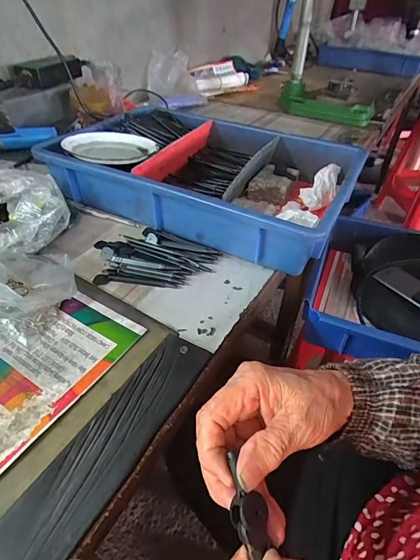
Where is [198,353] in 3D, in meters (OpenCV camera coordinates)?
(-0.011, 0.068, 0.322)

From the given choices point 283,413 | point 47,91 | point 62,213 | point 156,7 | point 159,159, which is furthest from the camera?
point 156,7

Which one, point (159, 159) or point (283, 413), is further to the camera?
point (159, 159)

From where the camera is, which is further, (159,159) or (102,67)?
(102,67)

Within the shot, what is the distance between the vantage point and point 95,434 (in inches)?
10.32

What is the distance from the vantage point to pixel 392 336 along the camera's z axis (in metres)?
0.434

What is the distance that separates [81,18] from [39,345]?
0.878m

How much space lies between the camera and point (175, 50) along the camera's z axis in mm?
1205

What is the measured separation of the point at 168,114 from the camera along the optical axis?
0.685 meters

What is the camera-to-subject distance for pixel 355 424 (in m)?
0.260

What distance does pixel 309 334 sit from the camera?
1.688 feet

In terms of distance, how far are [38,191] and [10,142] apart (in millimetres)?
254

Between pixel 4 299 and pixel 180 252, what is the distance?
0.200 m

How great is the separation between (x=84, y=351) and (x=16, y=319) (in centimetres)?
8.4

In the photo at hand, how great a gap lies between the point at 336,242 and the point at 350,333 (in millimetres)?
274

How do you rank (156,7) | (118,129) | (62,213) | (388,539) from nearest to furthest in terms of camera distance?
(388,539) < (62,213) < (118,129) < (156,7)

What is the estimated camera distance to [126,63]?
101.7cm

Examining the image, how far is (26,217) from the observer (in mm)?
420

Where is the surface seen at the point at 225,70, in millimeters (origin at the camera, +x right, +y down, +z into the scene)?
(63, -839, 1387)

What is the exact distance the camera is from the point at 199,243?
47.0 cm

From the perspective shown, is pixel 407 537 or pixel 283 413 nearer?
pixel 283 413

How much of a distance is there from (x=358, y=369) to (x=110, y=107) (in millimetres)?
749

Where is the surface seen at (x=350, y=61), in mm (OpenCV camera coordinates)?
(725, -1123, 1782)
